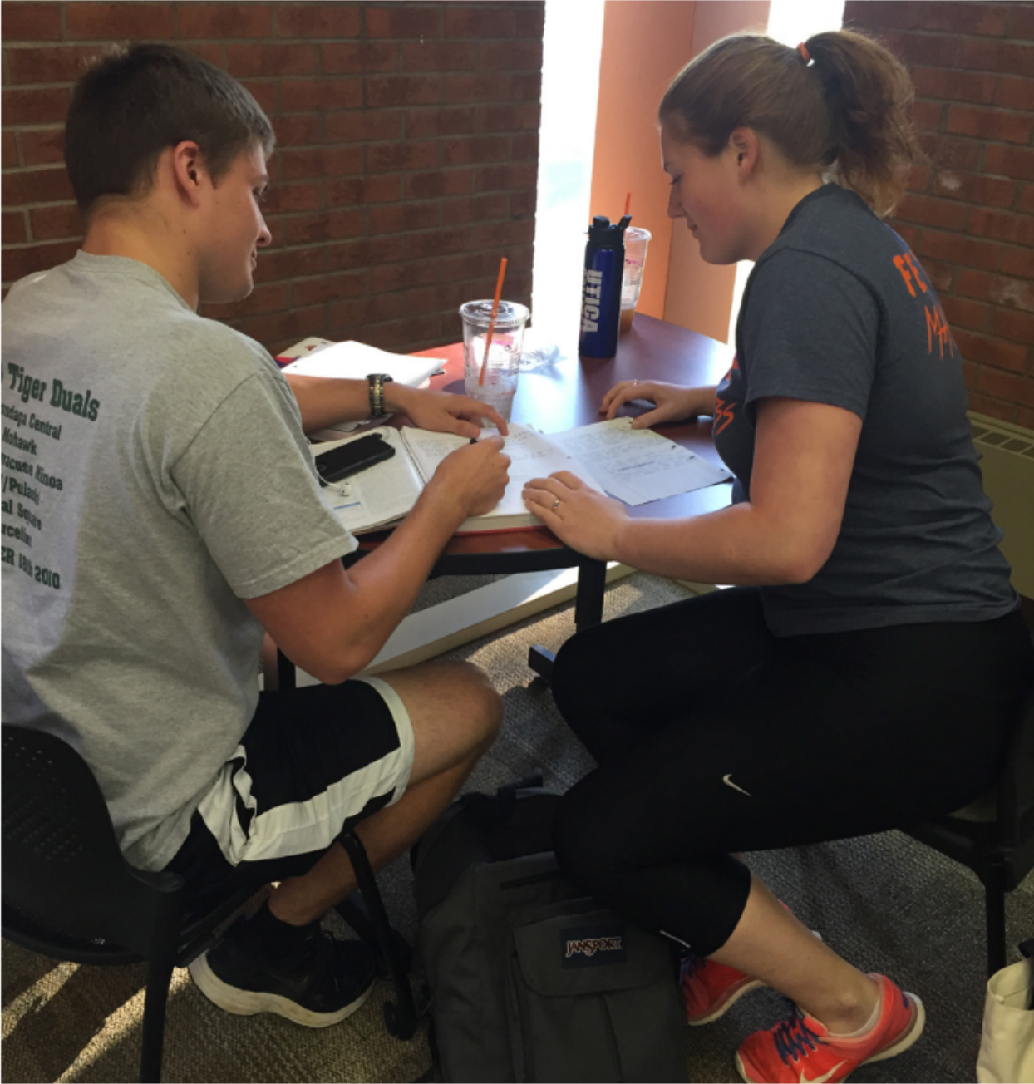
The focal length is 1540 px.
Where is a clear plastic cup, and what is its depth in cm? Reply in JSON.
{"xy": [499, 352], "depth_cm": 243.1}
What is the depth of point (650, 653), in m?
2.34
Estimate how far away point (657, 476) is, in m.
2.24
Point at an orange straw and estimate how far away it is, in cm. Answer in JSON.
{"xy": [493, 317], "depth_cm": 234.3}
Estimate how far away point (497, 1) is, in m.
3.43
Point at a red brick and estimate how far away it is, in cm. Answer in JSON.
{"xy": [50, 63], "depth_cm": 281.9}
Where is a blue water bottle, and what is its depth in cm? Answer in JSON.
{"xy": [603, 288], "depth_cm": 259.4}
